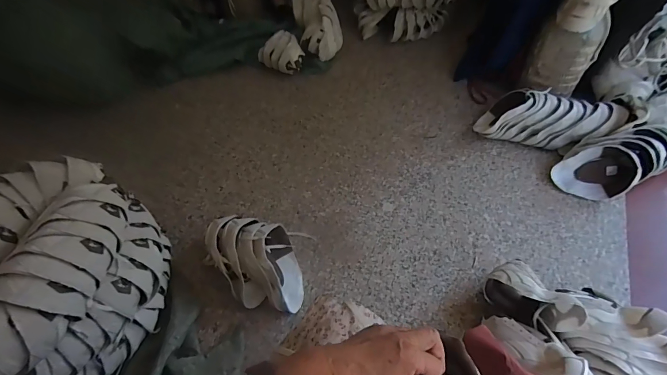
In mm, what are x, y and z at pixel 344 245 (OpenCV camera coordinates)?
(30, 166, 951)

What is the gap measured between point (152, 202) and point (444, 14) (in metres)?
1.521

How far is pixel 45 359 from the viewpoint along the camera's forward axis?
59.1 cm

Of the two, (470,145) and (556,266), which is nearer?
(556,266)

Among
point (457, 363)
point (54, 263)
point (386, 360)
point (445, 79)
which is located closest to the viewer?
point (386, 360)

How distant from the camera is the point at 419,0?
151.4 centimetres

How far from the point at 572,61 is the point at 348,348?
1225 millimetres

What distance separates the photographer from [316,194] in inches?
42.05

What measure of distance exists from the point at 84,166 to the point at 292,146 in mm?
628

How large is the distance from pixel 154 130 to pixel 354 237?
2.870 feet

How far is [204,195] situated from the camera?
1.095 meters

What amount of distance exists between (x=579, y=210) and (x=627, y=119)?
336mm

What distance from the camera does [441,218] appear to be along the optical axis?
3.250ft

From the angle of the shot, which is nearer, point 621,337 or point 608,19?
point 621,337

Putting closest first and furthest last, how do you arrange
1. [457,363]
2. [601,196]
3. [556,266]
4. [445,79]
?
1. [457,363]
2. [556,266]
3. [601,196]
4. [445,79]

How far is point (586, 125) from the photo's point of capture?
1054mm

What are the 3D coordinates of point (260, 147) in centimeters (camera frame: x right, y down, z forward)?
(-26.5, -14.6, 122.1)

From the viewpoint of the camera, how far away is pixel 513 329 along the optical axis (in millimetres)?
678

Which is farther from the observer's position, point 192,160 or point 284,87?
point 284,87

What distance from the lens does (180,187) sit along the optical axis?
1.116 metres

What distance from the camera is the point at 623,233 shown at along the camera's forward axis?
0.922 m

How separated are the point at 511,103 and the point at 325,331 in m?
1.105

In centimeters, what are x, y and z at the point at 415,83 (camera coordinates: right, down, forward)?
(34.5, -44.0, 141.3)
